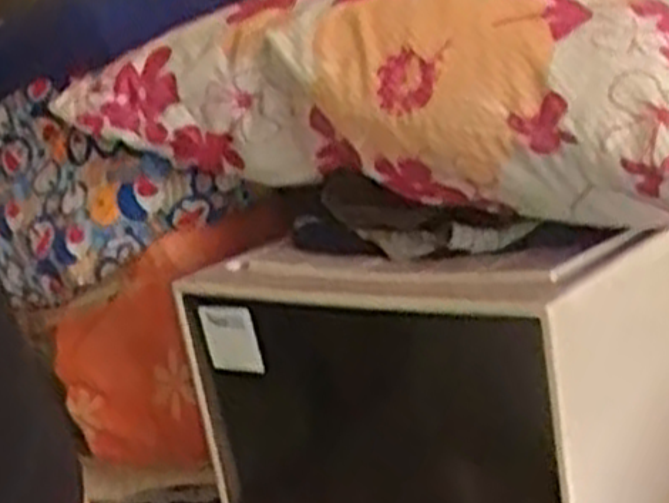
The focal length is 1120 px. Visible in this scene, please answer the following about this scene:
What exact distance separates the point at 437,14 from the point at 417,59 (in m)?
0.05

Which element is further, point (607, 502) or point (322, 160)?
point (607, 502)

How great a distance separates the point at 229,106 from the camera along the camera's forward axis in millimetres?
1039

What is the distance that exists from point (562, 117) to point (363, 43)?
0.20 metres

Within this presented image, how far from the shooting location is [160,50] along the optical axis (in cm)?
107.0

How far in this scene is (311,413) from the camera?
41.05 inches

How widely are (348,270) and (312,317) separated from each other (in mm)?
56

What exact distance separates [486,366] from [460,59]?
0.25 meters

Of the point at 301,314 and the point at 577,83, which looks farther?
the point at 301,314

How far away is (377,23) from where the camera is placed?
3.026 ft

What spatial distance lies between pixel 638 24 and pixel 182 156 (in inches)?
18.36

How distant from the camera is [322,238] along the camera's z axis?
114.3 cm

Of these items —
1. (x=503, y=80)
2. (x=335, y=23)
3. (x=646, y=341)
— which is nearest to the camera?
(x=503, y=80)

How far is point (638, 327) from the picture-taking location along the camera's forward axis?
4.057 feet

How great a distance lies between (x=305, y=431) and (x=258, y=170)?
0.852 ft

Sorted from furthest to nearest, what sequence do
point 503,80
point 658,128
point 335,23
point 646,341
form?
1. point 646,341
2. point 335,23
3. point 503,80
4. point 658,128

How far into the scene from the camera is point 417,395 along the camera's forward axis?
981 millimetres

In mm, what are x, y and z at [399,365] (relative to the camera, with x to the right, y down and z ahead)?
(57, 101, 987)

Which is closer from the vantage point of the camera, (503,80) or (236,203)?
(503,80)

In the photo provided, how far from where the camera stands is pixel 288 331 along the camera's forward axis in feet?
3.44

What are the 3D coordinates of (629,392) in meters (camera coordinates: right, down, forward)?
(0.344, 0.164, 1.290)

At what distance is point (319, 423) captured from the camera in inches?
41.46

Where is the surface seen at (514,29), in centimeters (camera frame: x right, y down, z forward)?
(13.4, -16.6, 84.0)
